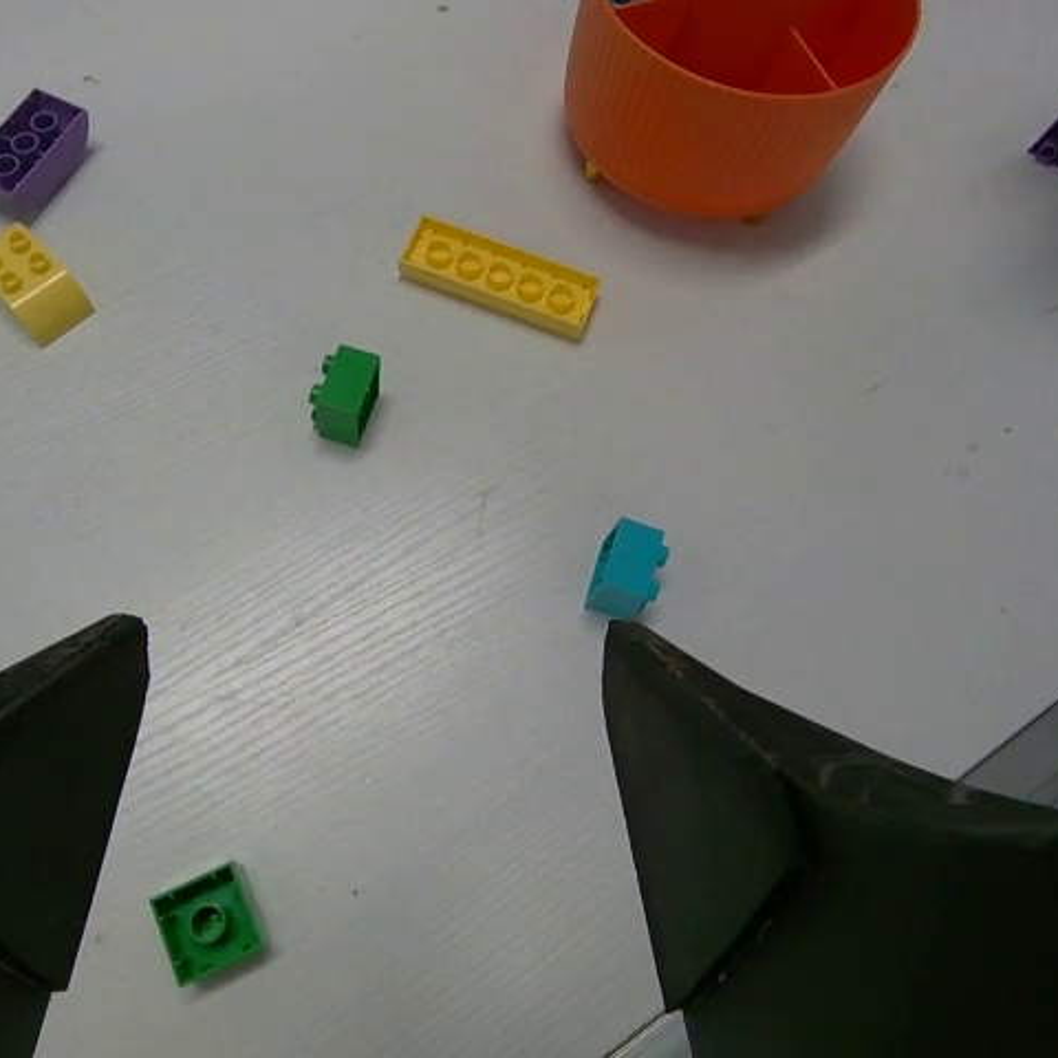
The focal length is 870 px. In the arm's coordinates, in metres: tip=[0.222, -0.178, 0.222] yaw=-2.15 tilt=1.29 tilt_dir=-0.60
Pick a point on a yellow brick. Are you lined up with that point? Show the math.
Yellow brick: at (450, 258)
Where the gripper would land if lowered vertically: (356, 791)
Gap right in the picture ≈ 0.040 m
Gap up in the picture ≈ 0.252 m
Picture right, in the arm's axes = (cos(yaw), sin(yaw)) = (cos(-2.15), sin(-2.15)) = (-0.547, -0.837)
Picture up, in the arm's axes = (-sin(yaw), cos(yaw)) = (0.837, -0.547)
Move = gap right × picture right + gap up × picture up = 0.040 × (-0.547, -0.837) + 0.252 × (0.837, -0.547) = (0.189, -0.171) m
Goal = tip + move = (0.222, -0.178) + (0.189, -0.171) = (0.411, -0.349) m
Length of the move = √(0.189² + (-0.171)²) = 0.255 m
Lined up (within 0.02 m)? 0.255 ≥ 0.02, so no
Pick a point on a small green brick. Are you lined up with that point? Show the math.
Small green brick: at (210, 926)
Where the gripper would land if lowered vertically: (356, 791)
Gap right in the picture ≈ -0.052 m
Gap up in the picture ≈ -0.050 m
Picture right, in the arm's axes = (cos(yaw), sin(yaw)) = (cos(-2.15), sin(-2.15)) = (-0.547, -0.837)
Picture up, in the arm's axes = (-sin(yaw), cos(yaw)) = (0.837, -0.547)
Move = gap right × picture right + gap up × picture up = -0.052 × (-0.547, -0.837) + (-0.050) × (0.837, -0.547) = (-0.013, 0.071) m
Goal = tip + move = (0.222, -0.178) + (-0.013, 0.071) = (0.209, -0.107) m
Length of the move = √((-0.013)² + 0.071²) = 0.072 m
Lined up (within 0.02 m)? 0.072 ≥ 0.02, so no
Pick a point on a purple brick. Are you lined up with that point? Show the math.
Purple brick: at (34, 153)
Where the gripper would land if lowered vertically: (356, 791)
Gap right in the picture ≈ -0.168 m
Gap up in the picture ≈ 0.301 m
Picture right, in the arm's axes = (cos(yaw), sin(yaw)) = (cos(-2.15), sin(-2.15)) = (-0.547, -0.837)
Picture up, in the arm's axes = (-sin(yaw), cos(yaw)) = (0.837, -0.547)
Move = gap right × picture right + gap up × picture up = -0.168 × (-0.547, -0.837) + 0.301 × (0.837, -0.547) = (0.344, -0.024) m
Goal = tip + move = (0.222, -0.178) + (0.344, -0.024) = (0.566, -0.202) m
Length of the move = √(0.344² + (-0.024)²) = 0.345 m
Lined up (within 0.02 m)? 0.345 ≥ 0.02, so no
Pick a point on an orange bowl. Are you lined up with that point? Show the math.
Orange bowl: at (710, 109)
Where the gripper would land if lowered vertically: (356, 791)
Gap right in the picture ≈ 0.145 m
Gap up in the picture ≈ 0.274 m
Picture right, in the arm's axes = (cos(yaw), sin(yaw)) = (cos(-2.15), sin(-2.15)) = (-0.547, -0.837)
Picture up, in the arm's axes = (-sin(yaw), cos(yaw)) = (0.837, -0.547)
Move = gap right × picture right + gap up × picture up = 0.145 × (-0.547, -0.837) + 0.274 × (0.837, -0.547) = (0.150, -0.271) m
Goal = tip + move = (0.222, -0.178) + (0.150, -0.271) = (0.372, -0.449) m
Length of the move = √(0.150² + (-0.271)²) = 0.310 m
Lined up (within 0.02 m)? 0.310 ≥ 0.02, so no
